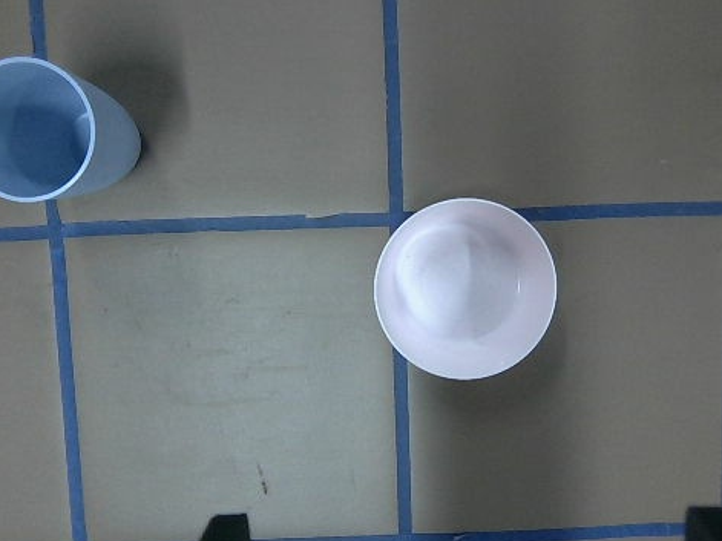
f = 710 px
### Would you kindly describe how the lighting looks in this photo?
The lighting is fairly dim, with soft shadows on the surface.

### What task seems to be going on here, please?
Possibly picking up or moving tableware

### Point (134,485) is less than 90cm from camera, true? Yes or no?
Yes

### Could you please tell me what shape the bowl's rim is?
The bowl's rim is round.

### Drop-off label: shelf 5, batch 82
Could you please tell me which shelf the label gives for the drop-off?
Shelf 5

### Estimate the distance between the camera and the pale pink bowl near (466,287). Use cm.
50.1cm

